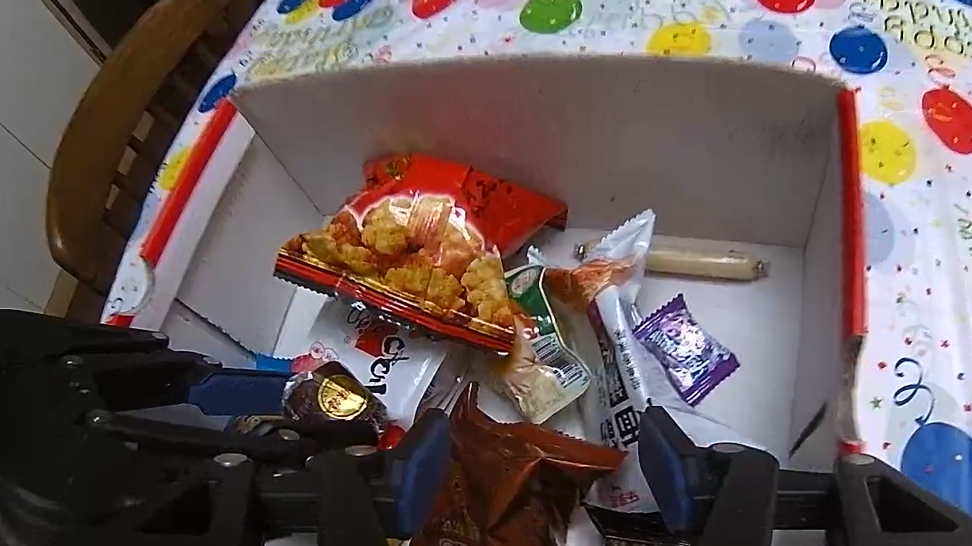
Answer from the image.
If the gripper ignored the item closer to the image's bottom edge, which of the purple candy at pixel (694,358) or the brown snack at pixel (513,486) would it pick? The purple candy.
Which side of the brown snack would I tap, left or right as seen in the image, to move it closer to the purple candy at pixel (694,358)? Left.
If a cursor that belongs on the purple candy at pixel (694,358) sat on the brown snack instead, which way would it be off, left or right? Left.
With pixel rows counted downward from the top edge, which has the smaller row number, the purple candy at pixel (694,358) or the brown snack? The purple candy.
